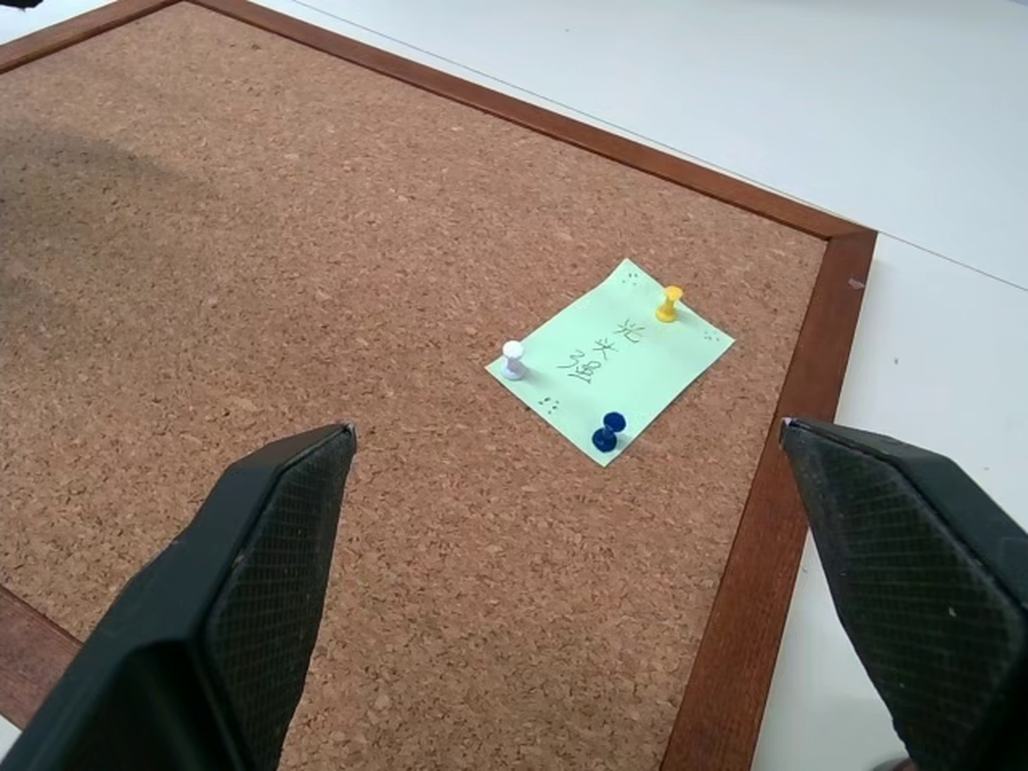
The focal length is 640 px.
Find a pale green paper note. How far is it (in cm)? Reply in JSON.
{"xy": [609, 363], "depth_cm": 21.0}
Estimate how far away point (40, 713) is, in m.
0.05
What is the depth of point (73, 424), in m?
0.18
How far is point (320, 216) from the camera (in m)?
0.24
